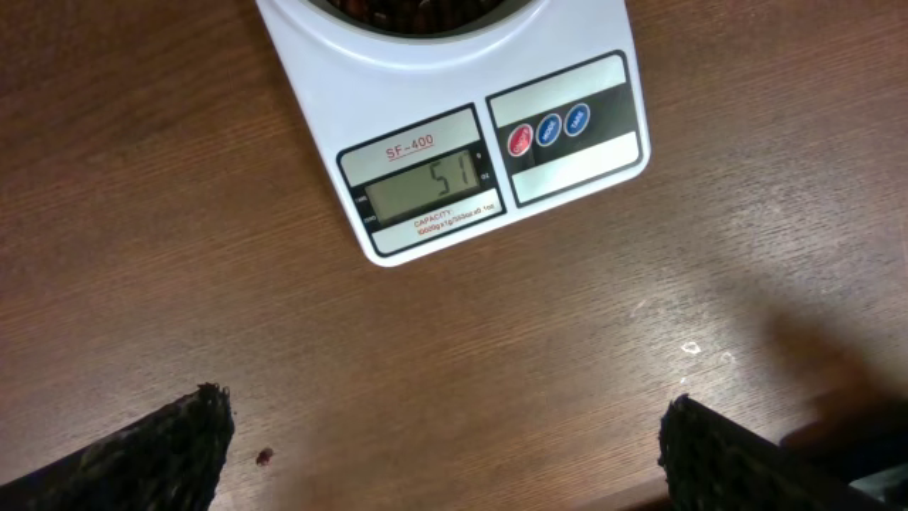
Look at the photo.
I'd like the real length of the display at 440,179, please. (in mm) Best guess, 52 millimetres.
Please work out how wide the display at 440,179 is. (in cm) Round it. The display at 440,179: about 2 centimetres.
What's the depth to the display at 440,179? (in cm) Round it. About 22 centimetres from the camera.
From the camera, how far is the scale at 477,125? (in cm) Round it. About 21 centimetres.
